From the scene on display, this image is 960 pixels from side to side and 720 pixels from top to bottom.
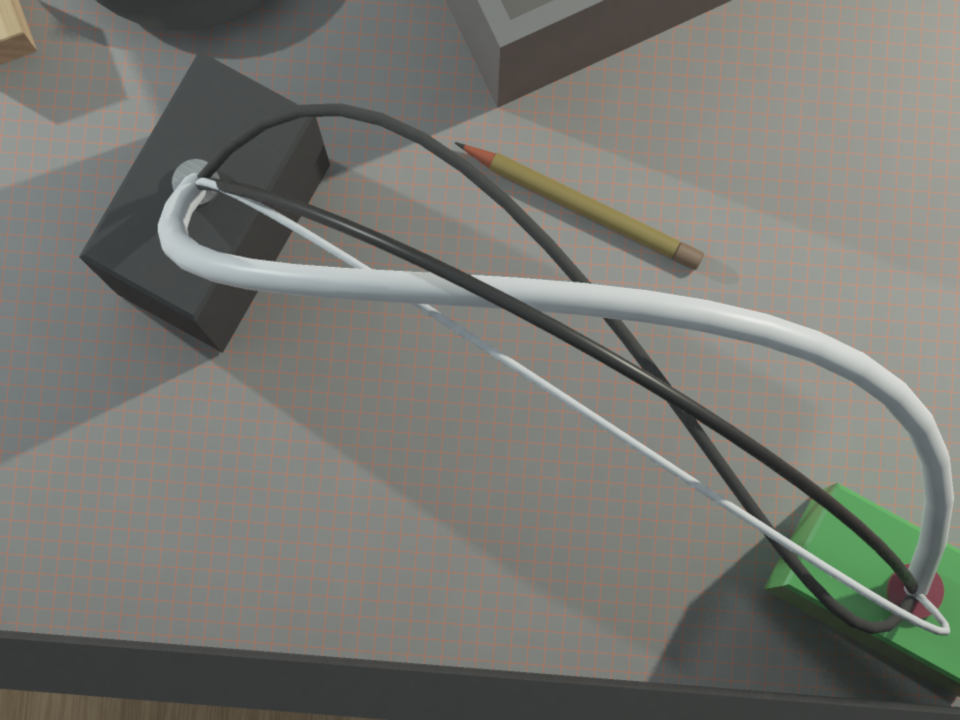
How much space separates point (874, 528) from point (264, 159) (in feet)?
1.106

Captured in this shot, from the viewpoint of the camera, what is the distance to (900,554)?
3.487 feet

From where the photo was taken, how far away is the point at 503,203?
90.3 cm

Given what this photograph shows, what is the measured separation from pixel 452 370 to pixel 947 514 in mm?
275

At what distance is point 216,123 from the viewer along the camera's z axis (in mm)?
1043

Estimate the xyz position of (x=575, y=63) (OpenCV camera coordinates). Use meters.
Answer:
(0.049, -0.152, 1.148)

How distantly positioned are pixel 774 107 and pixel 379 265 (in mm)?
222

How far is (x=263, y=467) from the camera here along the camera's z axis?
3.743 feet

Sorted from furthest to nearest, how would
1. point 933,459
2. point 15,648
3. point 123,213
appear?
point 123,213 → point 933,459 → point 15,648

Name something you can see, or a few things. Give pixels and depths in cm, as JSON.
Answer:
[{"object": "pen", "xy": [587, 206], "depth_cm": 114.8}]

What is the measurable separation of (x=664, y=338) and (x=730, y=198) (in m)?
0.081

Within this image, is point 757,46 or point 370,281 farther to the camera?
point 757,46

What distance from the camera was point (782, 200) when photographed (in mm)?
1159

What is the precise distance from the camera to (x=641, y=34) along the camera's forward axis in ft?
3.781

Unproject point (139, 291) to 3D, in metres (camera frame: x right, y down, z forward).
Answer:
(-0.158, -0.032, 1.039)

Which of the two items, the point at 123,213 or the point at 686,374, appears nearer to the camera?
the point at 123,213

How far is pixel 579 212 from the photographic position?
1151 mm

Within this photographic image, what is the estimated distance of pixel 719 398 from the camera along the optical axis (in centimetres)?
114.6
